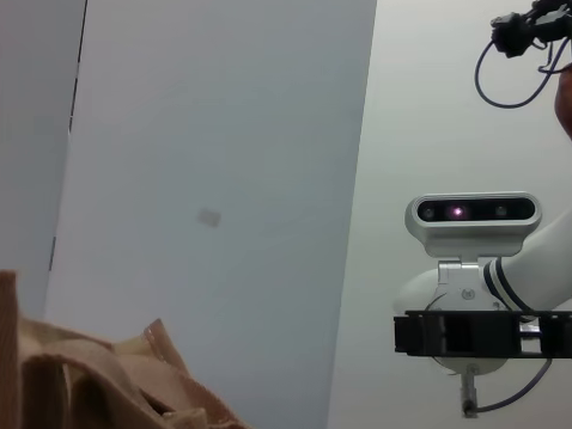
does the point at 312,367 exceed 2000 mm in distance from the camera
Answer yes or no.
no
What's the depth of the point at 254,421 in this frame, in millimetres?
1027
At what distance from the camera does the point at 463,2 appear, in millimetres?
1898
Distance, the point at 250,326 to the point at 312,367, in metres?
0.109
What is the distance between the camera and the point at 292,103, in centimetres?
101.1
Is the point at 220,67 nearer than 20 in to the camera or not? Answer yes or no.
no
